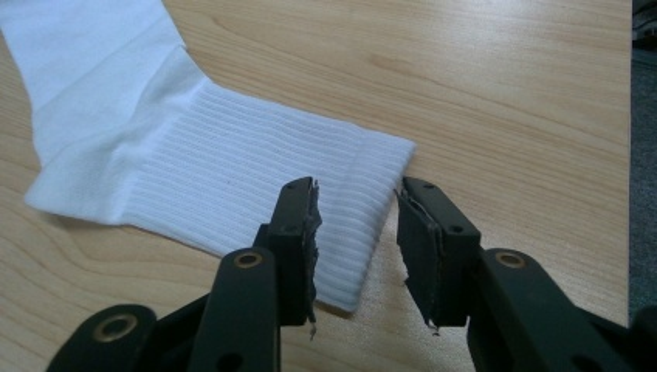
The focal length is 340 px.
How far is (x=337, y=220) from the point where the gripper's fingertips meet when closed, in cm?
2.0

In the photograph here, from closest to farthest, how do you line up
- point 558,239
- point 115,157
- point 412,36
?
point 558,239 < point 115,157 < point 412,36

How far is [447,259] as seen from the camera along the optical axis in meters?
0.072

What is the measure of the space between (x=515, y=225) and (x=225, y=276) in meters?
0.113

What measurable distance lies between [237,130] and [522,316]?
131mm

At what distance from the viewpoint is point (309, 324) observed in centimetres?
11.9

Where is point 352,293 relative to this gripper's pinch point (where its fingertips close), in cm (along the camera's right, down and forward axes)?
(0.0, 3.2, 0.7)

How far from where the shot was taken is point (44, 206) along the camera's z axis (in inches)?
5.46

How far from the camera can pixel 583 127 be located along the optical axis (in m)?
0.145

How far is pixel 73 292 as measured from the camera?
0.422 feet

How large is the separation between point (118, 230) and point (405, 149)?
123 mm

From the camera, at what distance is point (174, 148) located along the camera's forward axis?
152 millimetres

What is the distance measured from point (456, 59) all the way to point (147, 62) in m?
0.157

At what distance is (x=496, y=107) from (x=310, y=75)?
3.47 inches

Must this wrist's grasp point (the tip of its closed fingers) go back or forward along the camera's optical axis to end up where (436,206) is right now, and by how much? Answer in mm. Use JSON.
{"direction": "back", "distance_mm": 31}

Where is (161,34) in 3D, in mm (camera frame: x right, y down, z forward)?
(-91, -82, 183)

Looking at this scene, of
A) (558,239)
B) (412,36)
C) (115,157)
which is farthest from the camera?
(412,36)

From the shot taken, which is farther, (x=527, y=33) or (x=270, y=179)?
(x=527, y=33)

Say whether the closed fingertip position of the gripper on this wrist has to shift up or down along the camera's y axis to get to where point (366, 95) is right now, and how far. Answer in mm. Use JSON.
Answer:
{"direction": "up", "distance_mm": 49}

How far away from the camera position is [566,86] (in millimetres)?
155

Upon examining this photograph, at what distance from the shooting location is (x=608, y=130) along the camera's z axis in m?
0.144

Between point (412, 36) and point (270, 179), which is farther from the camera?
point (412, 36)

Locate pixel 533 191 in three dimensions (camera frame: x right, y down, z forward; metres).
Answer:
(0.083, 0.002, 0.135)

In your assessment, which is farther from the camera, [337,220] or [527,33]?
[527,33]

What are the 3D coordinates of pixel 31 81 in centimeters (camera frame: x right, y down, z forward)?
(-15.5, -5.4, 17.5)

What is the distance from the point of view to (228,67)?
17.1 cm
